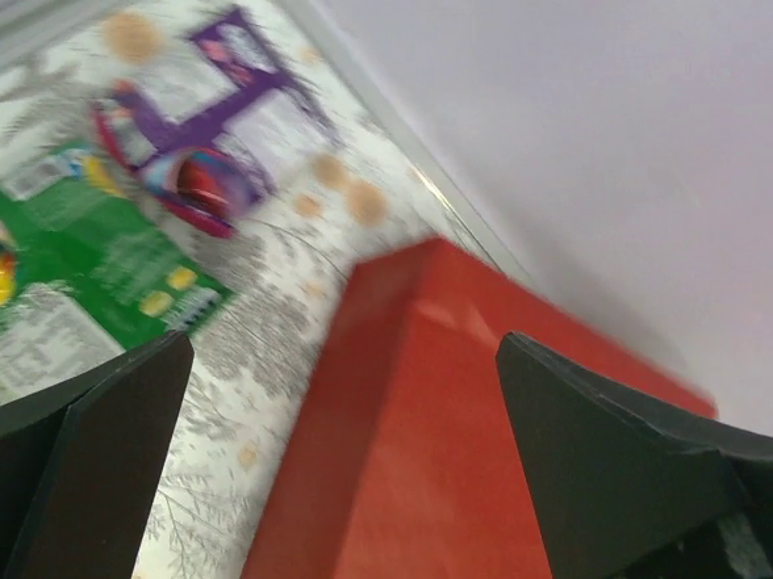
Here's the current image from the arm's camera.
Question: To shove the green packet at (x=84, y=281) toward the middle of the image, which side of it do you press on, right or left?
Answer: left

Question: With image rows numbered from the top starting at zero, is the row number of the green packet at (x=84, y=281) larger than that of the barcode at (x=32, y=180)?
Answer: yes

